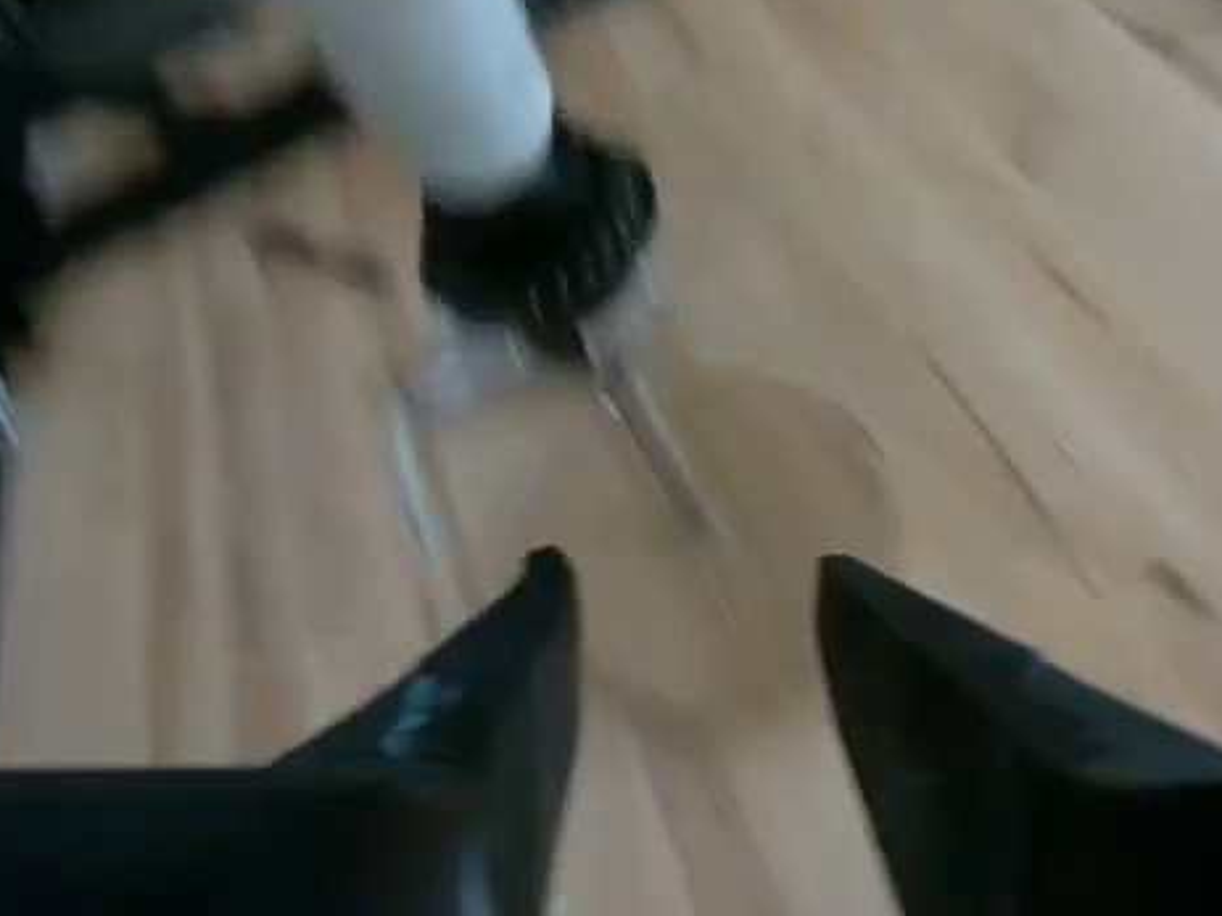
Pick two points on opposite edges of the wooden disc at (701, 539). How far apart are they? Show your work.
Physical size ≈ 15.1 cm
Edges: (619, 690), (787, 385)
Apparent size = sqrt((787 - 619)^2 + (690 - 385)^2) = 348 px
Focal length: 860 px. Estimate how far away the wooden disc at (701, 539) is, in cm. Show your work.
Depth = focal length * physical size / apparent size = 860 * 15.1 / 348 = 37.3 cm
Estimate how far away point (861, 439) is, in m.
0.36
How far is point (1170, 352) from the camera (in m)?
0.34
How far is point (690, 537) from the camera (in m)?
0.36
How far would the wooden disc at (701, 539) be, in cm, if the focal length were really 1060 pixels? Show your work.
Depth = focal length * physical size / apparent size = 1060 * 15.1 / 348 = 46.0 cm
